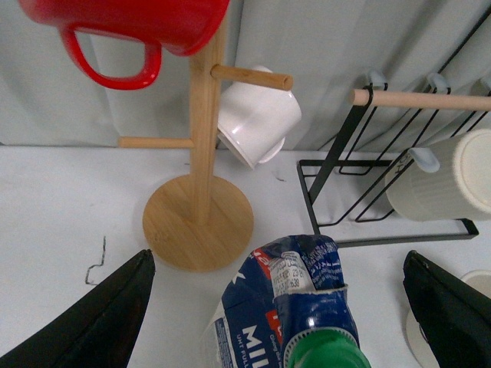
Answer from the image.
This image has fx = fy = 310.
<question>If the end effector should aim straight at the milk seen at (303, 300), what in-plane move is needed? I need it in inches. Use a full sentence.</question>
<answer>To face the milk seen at (303, 300) head-on, the hand should translate 0.5 inches to the right and 1.1 inches down.</answer>
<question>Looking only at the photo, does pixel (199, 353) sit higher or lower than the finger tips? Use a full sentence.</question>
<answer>In the photo, pixel (199, 353) appears lower than the finger tips.</answer>
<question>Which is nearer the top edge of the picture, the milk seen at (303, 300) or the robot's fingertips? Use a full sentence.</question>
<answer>The robot's fingertips are nearer the top of the picture than the milk seen at (303, 300).</answer>
